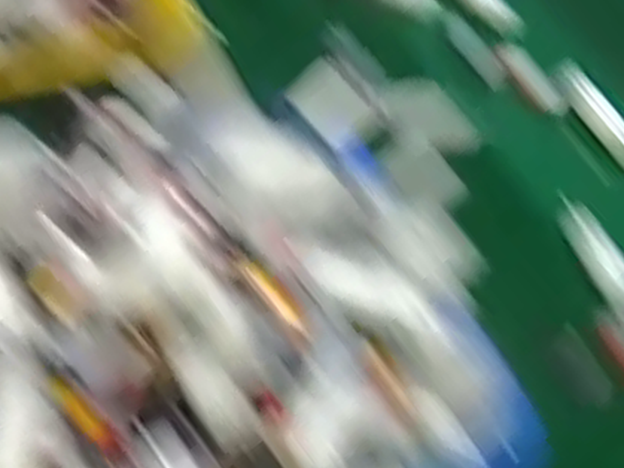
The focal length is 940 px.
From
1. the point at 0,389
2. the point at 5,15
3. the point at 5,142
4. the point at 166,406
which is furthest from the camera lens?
the point at 5,15

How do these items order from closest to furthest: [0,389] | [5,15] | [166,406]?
[0,389] < [166,406] < [5,15]

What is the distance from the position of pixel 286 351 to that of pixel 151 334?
0.194 feet

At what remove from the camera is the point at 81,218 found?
399 mm

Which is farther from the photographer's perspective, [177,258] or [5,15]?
[5,15]

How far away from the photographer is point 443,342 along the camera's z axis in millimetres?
433

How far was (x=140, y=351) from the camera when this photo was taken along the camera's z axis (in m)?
0.407

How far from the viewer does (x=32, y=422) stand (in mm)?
377

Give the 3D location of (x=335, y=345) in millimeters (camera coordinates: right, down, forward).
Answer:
(11, 50, 423)

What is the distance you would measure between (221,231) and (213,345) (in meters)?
0.054

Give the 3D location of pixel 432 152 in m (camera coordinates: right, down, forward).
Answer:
(0.078, -0.053, 0.615)

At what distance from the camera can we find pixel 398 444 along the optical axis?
41.0 centimetres

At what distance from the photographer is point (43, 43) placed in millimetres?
590

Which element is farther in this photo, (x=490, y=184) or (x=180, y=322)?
(x=490, y=184)

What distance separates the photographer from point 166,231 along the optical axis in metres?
0.408

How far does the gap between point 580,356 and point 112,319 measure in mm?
248

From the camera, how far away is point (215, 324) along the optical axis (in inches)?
15.82

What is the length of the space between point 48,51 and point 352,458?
340 millimetres

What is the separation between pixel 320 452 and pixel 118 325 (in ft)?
0.335

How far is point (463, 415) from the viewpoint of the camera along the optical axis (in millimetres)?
438

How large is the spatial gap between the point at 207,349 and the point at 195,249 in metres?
0.044

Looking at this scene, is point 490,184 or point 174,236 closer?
point 174,236

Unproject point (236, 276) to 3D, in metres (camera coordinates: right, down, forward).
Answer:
(-0.034, 0.019, 0.415)
